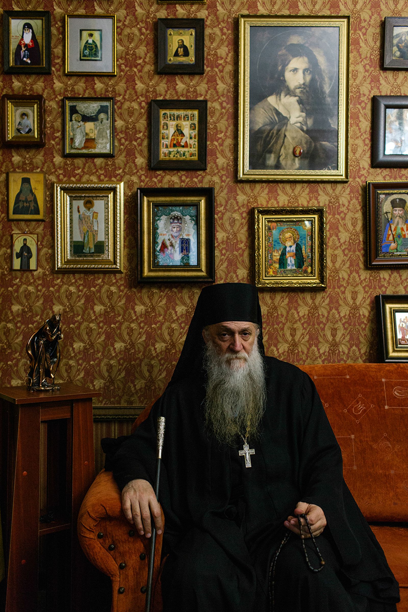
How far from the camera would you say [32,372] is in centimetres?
250

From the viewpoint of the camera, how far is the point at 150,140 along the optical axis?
2.94m

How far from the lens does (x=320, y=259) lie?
9.68 ft

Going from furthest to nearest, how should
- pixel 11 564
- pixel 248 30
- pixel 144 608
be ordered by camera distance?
pixel 248 30 > pixel 11 564 > pixel 144 608

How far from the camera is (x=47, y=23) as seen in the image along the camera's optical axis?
2889mm

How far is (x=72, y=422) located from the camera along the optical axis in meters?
2.37

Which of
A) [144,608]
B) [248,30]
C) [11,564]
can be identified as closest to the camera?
[144,608]

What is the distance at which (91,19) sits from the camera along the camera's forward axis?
289cm

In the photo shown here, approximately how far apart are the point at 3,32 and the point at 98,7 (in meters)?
0.64

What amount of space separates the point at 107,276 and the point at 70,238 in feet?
1.14

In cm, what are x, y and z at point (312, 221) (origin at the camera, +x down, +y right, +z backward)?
(-56, 71, -296)

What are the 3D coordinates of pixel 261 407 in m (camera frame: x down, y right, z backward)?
(0.51, 0.29, -2.28)

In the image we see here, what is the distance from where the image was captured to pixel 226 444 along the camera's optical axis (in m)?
2.18

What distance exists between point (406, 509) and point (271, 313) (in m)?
1.33

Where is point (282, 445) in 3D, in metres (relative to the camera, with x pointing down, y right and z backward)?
(0.68, 0.38, -2.20)

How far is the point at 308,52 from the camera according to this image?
9.65 feet

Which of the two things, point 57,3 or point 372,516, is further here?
point 57,3

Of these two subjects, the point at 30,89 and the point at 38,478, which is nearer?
the point at 38,478

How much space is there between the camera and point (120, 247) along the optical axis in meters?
2.93

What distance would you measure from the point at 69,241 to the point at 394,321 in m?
2.18

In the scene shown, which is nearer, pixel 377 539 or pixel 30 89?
pixel 377 539

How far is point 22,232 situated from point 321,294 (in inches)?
78.9

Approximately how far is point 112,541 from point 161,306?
4.83 feet
